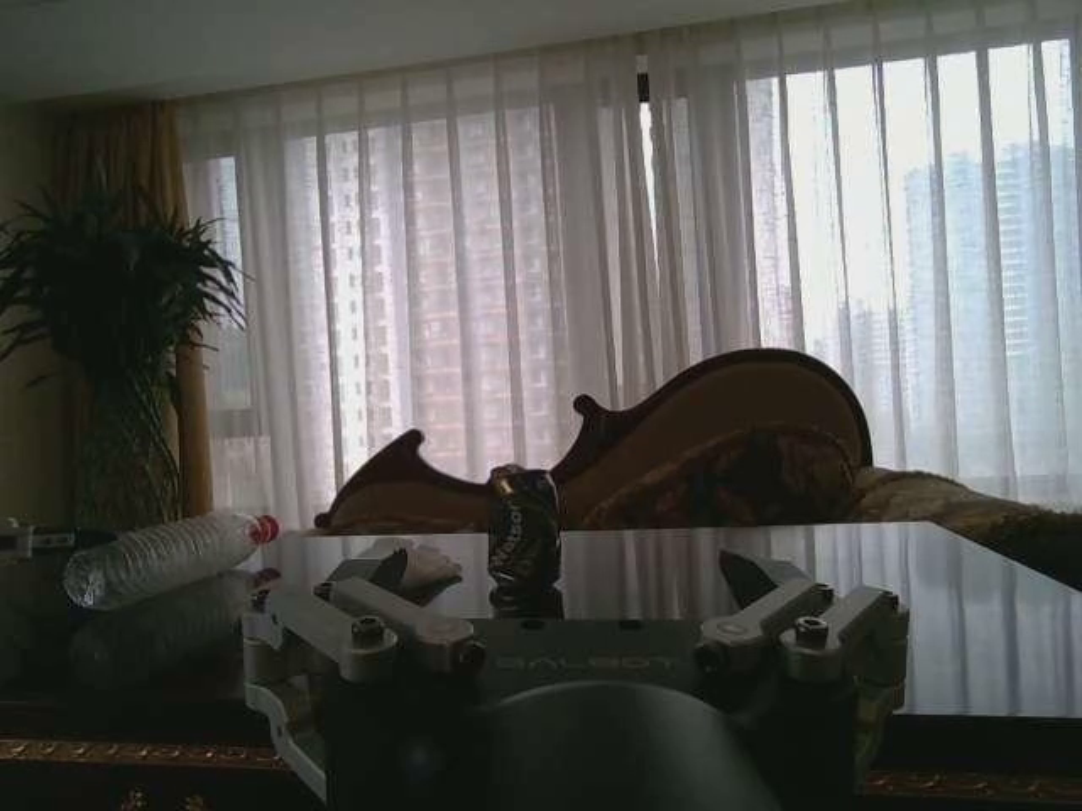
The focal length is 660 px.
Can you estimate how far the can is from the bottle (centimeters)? about 32.8 cm
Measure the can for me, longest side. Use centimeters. about 9.5 cm
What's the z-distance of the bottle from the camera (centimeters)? about 58.0 cm
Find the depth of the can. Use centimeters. about 53.2 cm
